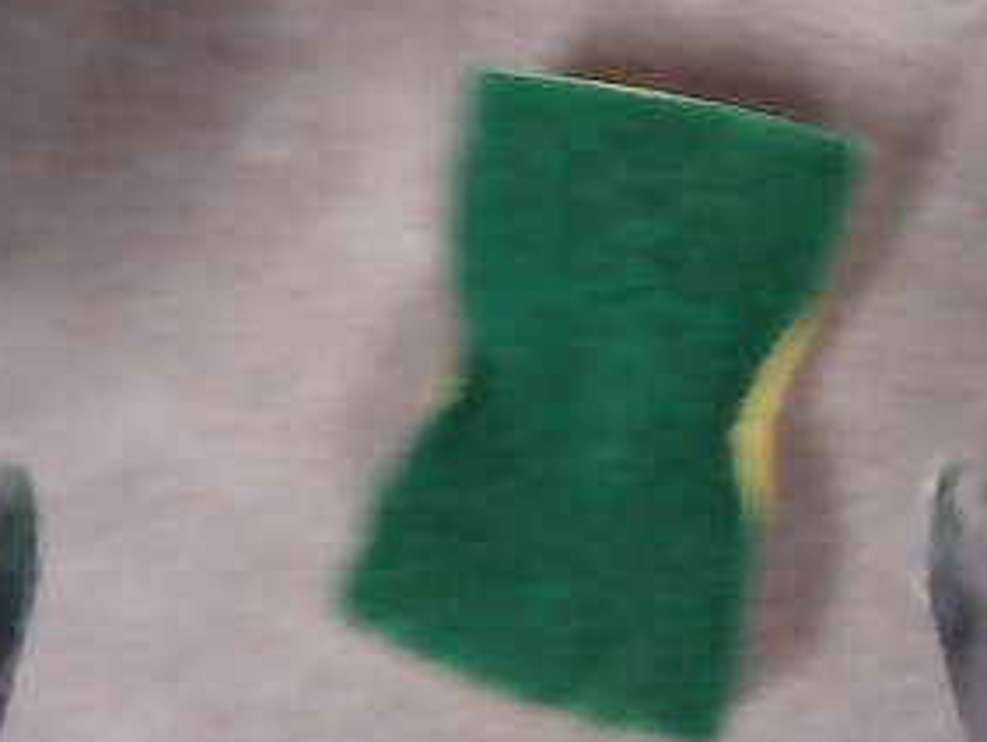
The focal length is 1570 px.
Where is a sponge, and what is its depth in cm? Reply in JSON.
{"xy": [565, 537], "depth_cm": 25.1}
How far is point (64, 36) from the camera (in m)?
0.316
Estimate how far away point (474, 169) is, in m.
0.263
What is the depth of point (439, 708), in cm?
28.6
